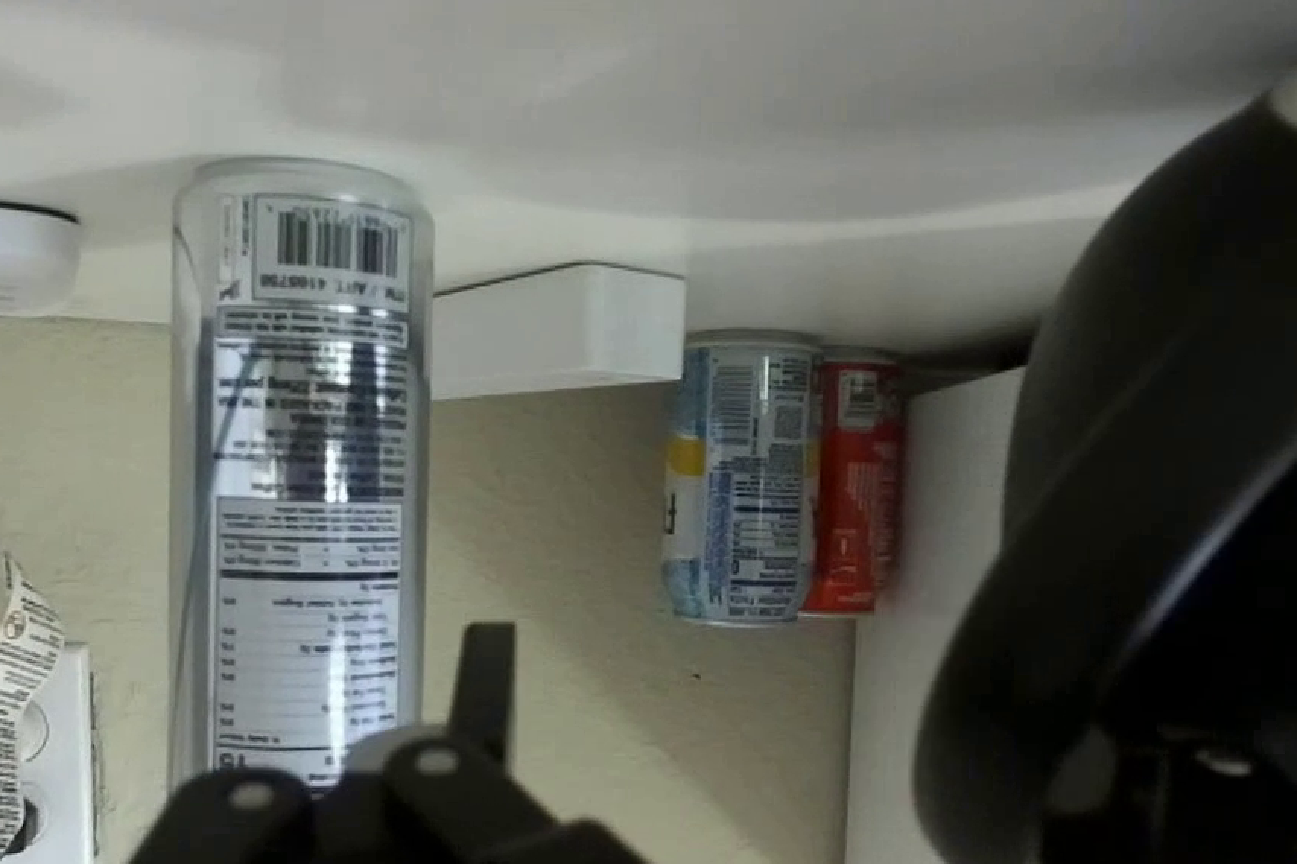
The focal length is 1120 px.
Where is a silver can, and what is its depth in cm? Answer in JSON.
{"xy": [304, 233], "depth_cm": 22.1}
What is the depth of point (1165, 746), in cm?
12.5
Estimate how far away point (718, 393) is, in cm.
44.7
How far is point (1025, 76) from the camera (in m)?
0.163
